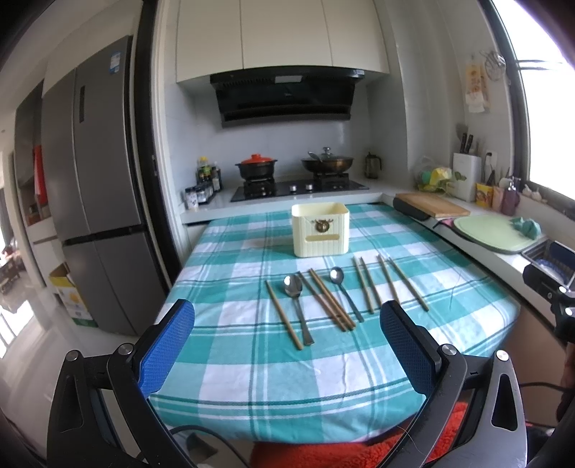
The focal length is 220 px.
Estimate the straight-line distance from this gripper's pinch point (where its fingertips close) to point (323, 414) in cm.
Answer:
23.3

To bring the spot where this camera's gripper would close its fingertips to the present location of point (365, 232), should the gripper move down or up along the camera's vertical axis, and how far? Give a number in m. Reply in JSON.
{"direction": "up", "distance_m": 0.055}

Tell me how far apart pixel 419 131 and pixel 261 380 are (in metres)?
1.397

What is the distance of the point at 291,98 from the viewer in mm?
1214

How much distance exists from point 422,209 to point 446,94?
29.97 inches

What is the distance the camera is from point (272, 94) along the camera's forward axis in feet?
3.862

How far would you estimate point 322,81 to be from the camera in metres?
1.121

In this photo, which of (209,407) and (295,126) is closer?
(209,407)

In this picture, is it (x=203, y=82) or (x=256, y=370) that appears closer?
(x=256, y=370)

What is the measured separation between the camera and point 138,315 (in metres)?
1.138

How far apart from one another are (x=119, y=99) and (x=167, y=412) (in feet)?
3.952

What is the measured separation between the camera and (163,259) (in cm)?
101.9

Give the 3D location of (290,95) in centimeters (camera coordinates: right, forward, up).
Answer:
(2.8, 119.6, 89.7)

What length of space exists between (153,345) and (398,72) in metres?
1.504

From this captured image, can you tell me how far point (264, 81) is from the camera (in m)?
1.069

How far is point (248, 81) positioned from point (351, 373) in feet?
4.521

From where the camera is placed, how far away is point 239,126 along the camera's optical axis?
1387mm

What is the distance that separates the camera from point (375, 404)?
23.0 cm

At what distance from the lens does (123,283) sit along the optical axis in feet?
3.423

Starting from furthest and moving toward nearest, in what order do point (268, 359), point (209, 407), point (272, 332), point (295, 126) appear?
1. point (295, 126)
2. point (272, 332)
3. point (268, 359)
4. point (209, 407)

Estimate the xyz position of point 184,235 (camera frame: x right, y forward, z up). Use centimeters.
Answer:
(-50.6, 103.0, 1.4)

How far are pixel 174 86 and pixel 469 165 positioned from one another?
5.258 feet

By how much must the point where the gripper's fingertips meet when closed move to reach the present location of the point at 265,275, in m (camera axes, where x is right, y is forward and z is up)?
(-0.054, 0.444, -0.061)

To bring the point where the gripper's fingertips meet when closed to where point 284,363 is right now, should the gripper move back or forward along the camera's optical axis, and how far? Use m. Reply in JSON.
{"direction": "forward", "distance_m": 0.187}

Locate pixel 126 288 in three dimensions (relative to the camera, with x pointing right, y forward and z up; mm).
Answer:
(-956, 1060, -303)

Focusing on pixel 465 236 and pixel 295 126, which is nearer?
pixel 465 236

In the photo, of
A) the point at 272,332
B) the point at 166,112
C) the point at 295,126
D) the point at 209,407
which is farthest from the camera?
the point at 295,126
